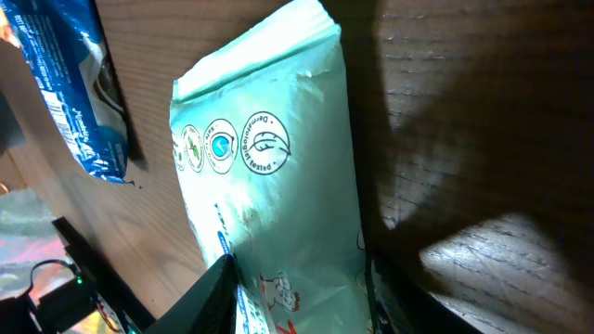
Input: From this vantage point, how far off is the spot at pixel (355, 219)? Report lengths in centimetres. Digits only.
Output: 8
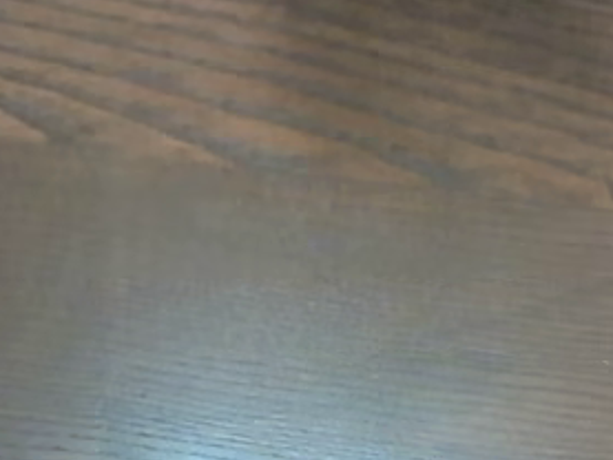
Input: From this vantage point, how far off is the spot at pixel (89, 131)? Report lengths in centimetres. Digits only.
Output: 31
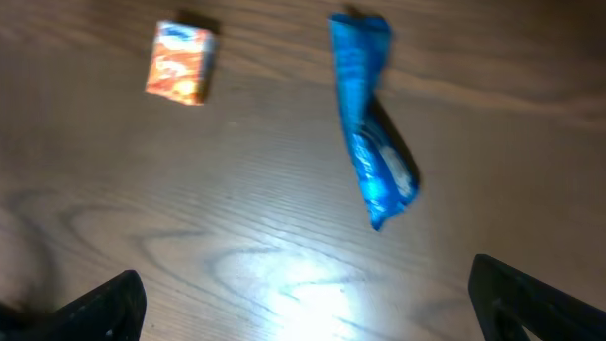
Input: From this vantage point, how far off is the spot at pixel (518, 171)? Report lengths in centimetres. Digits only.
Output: 29
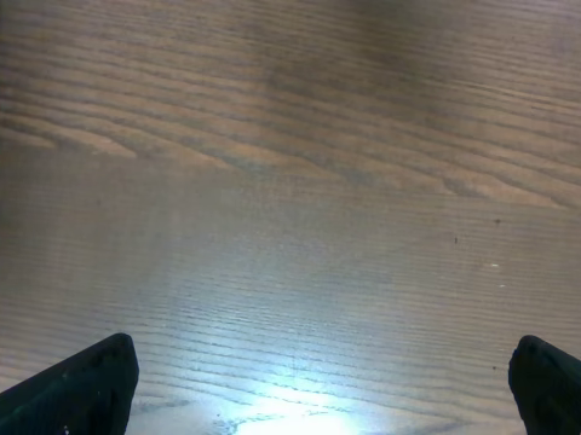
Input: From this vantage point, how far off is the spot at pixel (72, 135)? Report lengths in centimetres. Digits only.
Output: 31
